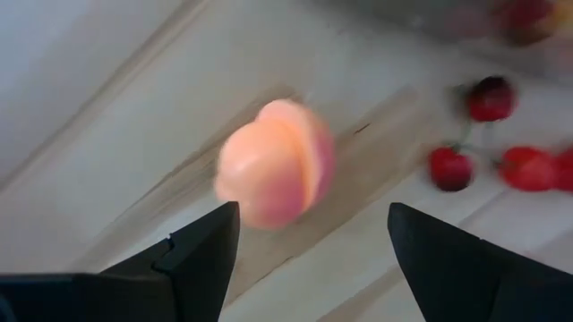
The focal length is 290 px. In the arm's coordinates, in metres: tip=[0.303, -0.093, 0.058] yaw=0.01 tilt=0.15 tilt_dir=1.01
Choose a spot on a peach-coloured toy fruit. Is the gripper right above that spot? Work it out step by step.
Peach-coloured toy fruit: pixel (275, 169)
Spot straight below the gripper: (309, 198)
Error right in the picture ≈ -0.014 m
Error up in the picture ≈ 0.013 m
Picture right, in the arm's axes = (cos(yaw), sin(yaw)) = (cos(0.01), sin(0.01)) = (1.000, 0.010)
Picture up, in the arm's axes = (-sin(yaw), cos(yaw)) = (-0.010, 1.000)
Move = error right · picture right + error up · picture up = -0.014 · (1.000, 0.010) + 0.013 · (-0.010, 1.000) = (-0.014, 0.013) m
Target = tip + move = (0.303, -0.093) + (-0.014, 0.013) = (0.289, -0.080) m
Distance to move = √((-0.014)² + 0.013²) = 0.019 m
Lined up (within 0.02 m)? 0.019 < 0.02, so yes
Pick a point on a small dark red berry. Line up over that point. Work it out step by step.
Small dark red berry: pixel (490, 98)
Spot straight below the gripper: (309, 198)
Error right in the picture ≈ 0.093 m
Error up in the picture ≈ 0.042 m
Picture right, in the arm's axes = (cos(yaw), sin(yaw)) = (cos(0.01), sin(0.01)) = (1.000, 0.010)
Picture up, in the arm's axes = (-sin(yaw), cos(yaw)) = (-0.010, 1.000)
Move = error right · picture right + error up · picture up = 0.093 · (1.000, 0.010) + 0.042 · (-0.010, 1.000) = (0.093, 0.043) m
Target = tip + move = (0.303, -0.093) + (0.093, 0.043) = (0.396, -0.050) m
Distance to move = √(0.093² + 0.043²) = 0.102 m
Lined up before moving (within 0.02 m)? 0.102 ≥ 0.02, so no
